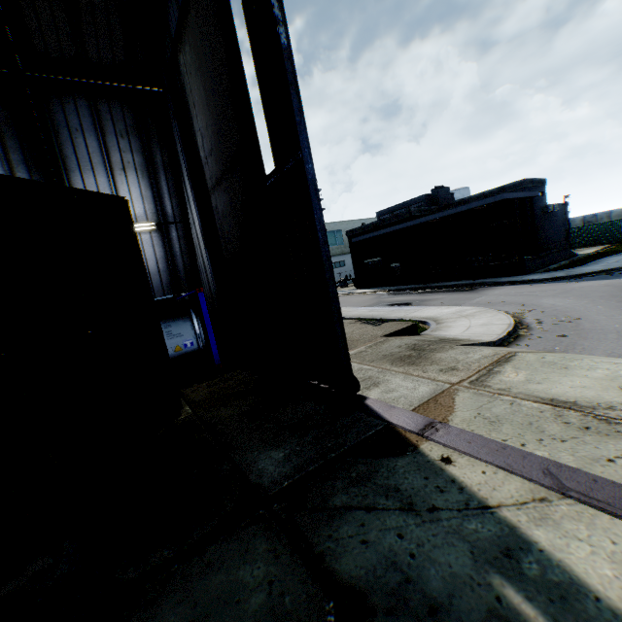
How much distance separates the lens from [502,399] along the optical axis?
17.9 ft

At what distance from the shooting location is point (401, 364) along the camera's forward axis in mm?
8117

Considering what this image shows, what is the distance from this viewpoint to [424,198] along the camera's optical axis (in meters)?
31.6

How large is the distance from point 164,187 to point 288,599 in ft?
46.6

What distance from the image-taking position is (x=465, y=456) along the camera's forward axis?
422 cm

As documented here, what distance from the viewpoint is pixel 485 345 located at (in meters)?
9.73

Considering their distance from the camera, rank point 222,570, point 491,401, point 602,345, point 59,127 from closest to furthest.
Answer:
point 222,570
point 491,401
point 602,345
point 59,127

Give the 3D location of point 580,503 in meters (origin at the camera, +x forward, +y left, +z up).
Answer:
(3.18, -2.76, -1.97)

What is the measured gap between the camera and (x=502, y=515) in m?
3.22

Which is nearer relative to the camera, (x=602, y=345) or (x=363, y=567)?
(x=363, y=567)

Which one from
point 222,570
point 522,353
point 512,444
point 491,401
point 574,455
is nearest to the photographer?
point 222,570

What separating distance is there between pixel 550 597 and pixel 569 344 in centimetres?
876

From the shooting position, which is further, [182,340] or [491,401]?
[182,340]

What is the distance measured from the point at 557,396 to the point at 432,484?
3.06 m

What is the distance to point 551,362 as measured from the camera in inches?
256

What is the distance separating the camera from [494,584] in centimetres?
261

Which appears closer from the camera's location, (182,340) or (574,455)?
(574,455)

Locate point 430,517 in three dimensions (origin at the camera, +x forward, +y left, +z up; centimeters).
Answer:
(338, -129, -224)

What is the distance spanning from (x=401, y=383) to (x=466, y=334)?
563cm

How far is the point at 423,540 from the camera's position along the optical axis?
10.2ft

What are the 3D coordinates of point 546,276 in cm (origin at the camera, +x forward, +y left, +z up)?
(2012, -1525, 223)

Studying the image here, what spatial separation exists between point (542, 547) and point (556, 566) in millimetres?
176

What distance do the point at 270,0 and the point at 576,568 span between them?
897 centimetres
